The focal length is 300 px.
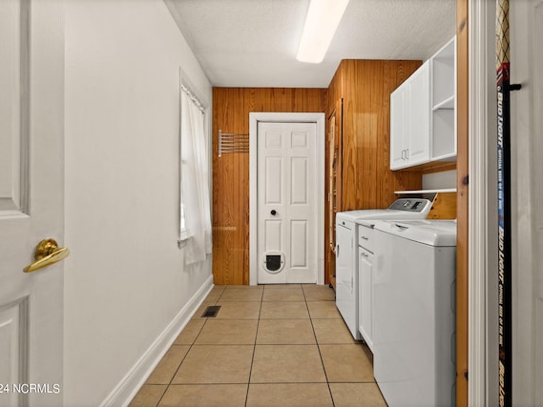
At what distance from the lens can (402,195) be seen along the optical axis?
2.92m

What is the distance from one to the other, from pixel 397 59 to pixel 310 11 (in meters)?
1.30

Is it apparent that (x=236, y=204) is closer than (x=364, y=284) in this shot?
No

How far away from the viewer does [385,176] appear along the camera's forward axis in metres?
2.93

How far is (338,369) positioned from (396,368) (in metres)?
0.57

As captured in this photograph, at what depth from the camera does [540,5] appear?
0.74m

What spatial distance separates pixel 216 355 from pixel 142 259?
863 millimetres

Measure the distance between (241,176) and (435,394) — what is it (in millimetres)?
3074

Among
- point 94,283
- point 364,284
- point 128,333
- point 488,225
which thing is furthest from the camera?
point 364,284

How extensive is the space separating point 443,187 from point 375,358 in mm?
1551

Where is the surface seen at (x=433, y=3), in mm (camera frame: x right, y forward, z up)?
(1156, 2097, 1425)

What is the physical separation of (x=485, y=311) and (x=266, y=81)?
329cm

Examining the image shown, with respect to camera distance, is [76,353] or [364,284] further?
[364,284]

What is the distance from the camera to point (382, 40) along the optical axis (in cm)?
258

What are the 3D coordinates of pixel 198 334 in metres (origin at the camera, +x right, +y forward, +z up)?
(-0.58, 2.42, -1.05)

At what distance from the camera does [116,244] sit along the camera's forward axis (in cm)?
151

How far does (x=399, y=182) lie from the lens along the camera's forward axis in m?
2.93

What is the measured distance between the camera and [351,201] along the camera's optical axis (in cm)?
291

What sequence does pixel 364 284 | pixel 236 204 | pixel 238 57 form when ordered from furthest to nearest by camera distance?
1. pixel 236 204
2. pixel 238 57
3. pixel 364 284

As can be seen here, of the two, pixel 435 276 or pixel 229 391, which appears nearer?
pixel 435 276

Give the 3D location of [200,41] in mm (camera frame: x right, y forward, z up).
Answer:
(-629, 2703, 1454)

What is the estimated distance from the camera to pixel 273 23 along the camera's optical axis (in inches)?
93.2

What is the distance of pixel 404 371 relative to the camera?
1.32 meters
